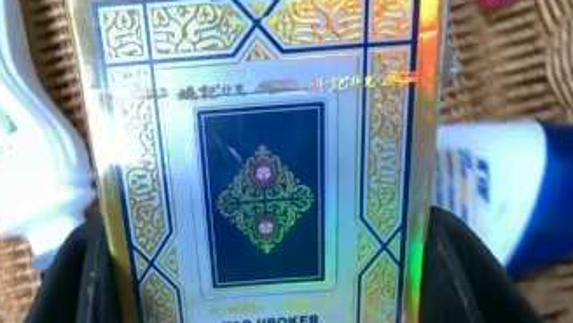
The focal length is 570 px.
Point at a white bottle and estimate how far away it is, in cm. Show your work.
Position in the image: (519, 171)
Endpoints: (520, 121), (520, 271)
Apparent size = 271 − 121 = 150 px
Physical size ≈ 5.0 cm
Distance = focal length × physical size / apparent size = 570 × 5.0 / 150 = 19.0 cm
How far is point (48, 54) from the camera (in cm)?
22.3
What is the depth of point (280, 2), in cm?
9.0
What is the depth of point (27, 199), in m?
0.188
